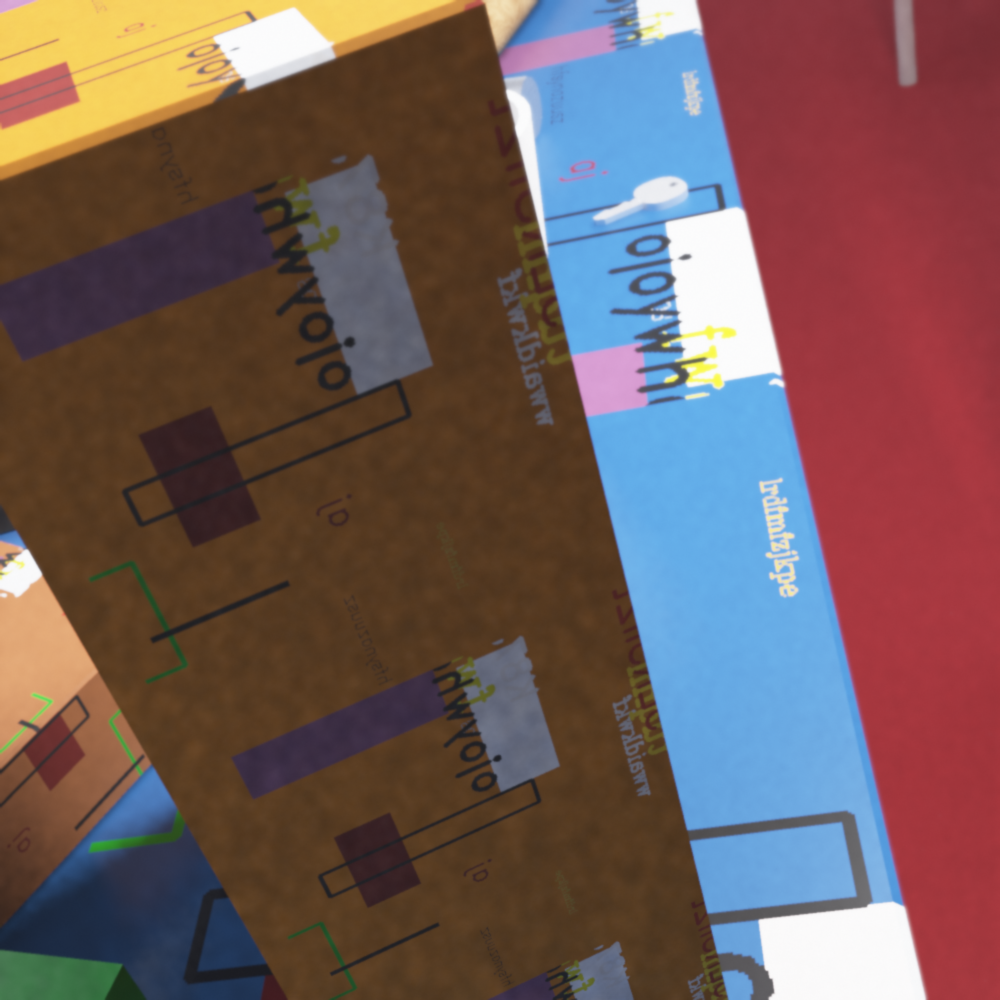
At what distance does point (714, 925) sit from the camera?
28.6 cm

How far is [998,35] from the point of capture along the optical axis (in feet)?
7.930

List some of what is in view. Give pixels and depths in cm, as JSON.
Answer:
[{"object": "key", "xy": [648, 199], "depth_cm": 54.2}]

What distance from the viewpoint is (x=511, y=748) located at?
16.3 centimetres

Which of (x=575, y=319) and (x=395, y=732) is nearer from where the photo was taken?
(x=395, y=732)

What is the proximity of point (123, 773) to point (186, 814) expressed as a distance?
21.5 cm

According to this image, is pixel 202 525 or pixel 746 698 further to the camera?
pixel 746 698

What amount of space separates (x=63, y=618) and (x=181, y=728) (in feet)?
0.754

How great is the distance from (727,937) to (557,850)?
0.404 ft

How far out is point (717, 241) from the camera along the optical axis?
1.674ft

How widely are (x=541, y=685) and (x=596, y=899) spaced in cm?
4.0

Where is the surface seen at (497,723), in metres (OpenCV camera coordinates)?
(0.000, 0.026, 0.160)

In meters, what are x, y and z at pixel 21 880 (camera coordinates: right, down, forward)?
(-0.115, 0.091, 0.332)

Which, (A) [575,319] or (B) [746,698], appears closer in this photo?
(B) [746,698]

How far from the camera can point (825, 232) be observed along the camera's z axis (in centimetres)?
202.6

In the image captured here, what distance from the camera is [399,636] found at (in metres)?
0.149

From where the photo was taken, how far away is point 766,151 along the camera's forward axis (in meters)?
2.278

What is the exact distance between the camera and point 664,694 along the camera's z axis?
0.340 m
